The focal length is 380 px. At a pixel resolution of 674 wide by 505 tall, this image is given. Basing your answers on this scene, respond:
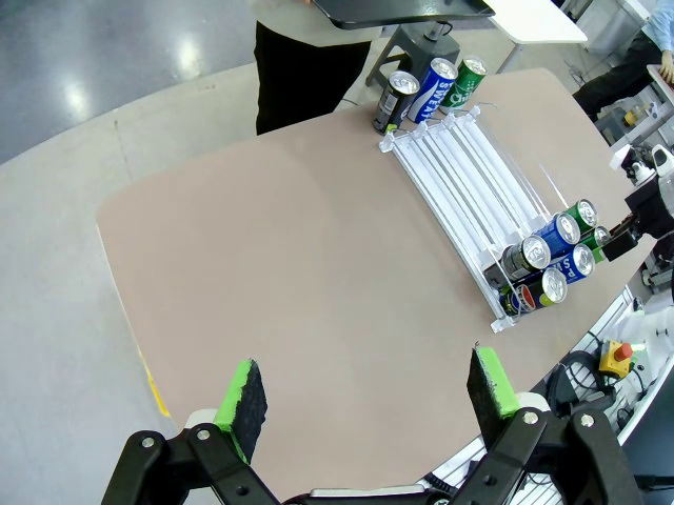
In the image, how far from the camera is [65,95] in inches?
58.30

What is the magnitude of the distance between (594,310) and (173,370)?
2.528 feet

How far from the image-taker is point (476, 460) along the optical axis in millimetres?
643

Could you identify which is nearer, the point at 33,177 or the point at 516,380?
the point at 516,380

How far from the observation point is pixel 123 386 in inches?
45.98

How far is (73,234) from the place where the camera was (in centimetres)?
129.3

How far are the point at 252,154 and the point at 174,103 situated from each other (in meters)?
1.301

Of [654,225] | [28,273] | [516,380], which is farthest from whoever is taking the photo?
[28,273]

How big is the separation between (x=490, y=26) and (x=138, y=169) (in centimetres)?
266.6

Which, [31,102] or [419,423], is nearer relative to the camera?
[419,423]

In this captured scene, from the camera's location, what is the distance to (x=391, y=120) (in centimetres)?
62.9

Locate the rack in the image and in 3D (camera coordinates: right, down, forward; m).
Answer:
(463, 179), at (0.232, -0.142, 0.661)

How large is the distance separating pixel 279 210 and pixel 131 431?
3.599 feet

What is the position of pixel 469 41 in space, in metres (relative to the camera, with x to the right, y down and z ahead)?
(0.924, -1.506, 2.255)

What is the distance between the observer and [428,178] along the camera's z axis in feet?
2.108

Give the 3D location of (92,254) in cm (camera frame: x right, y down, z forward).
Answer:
(-96.2, -1.2, 128.9)

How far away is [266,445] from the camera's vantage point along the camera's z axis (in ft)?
1.510

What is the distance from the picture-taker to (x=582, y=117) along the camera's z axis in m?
0.864
